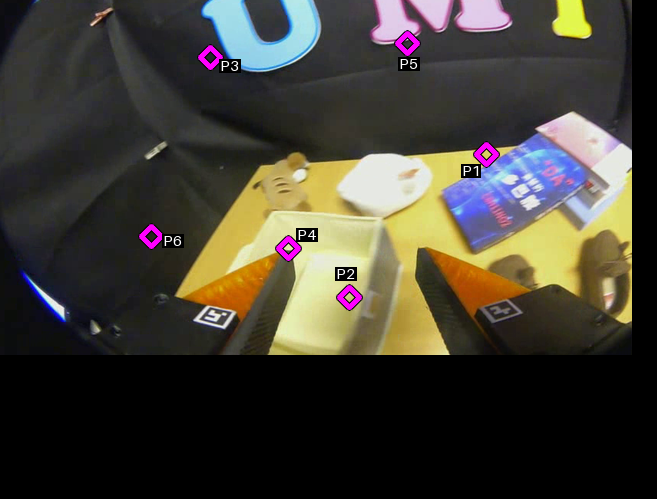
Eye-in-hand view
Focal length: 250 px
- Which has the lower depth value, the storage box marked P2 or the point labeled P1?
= storage box marked P2
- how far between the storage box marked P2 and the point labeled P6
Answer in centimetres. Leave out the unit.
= 79.3
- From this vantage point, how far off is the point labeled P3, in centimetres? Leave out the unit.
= 66.4
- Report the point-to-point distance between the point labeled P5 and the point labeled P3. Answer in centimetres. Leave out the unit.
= 59.2
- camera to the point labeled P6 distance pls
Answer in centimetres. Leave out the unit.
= 79.1
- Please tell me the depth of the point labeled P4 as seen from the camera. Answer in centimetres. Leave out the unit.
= 44.3
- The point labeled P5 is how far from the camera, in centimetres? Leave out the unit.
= 49.7
